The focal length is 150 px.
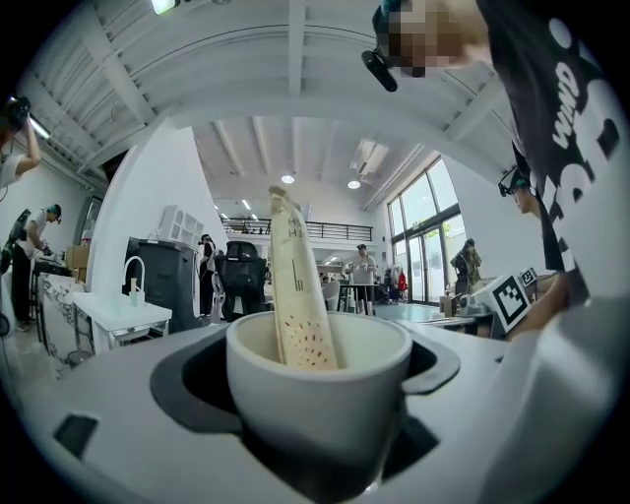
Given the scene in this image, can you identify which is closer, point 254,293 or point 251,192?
point 254,293

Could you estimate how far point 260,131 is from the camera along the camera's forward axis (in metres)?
4.409

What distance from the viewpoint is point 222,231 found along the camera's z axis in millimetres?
3987

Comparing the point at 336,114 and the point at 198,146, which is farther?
the point at 198,146

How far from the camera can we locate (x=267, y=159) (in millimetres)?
5828

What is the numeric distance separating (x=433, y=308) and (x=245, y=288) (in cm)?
475.2

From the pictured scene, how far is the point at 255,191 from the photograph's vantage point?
271.05 inches

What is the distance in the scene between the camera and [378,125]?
1.186 meters

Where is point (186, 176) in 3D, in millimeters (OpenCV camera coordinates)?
(-2516, -1475, 2196)

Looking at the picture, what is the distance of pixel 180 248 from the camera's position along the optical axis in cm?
111.8

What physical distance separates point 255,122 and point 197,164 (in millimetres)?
3091

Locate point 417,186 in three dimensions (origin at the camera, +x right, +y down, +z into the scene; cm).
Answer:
(365.8, -231.2, 440.4)

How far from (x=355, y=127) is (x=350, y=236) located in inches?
173.45

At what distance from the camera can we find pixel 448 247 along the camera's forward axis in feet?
10.917

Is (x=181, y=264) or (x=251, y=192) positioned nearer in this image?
(x=181, y=264)

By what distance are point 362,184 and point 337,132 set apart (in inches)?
107.44

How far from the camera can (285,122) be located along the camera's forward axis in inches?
163.98

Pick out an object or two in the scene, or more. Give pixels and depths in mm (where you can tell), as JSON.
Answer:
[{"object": "tall beige tube", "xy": [296, 284], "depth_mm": 87}, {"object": "cream cup", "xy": [317, 389]}]
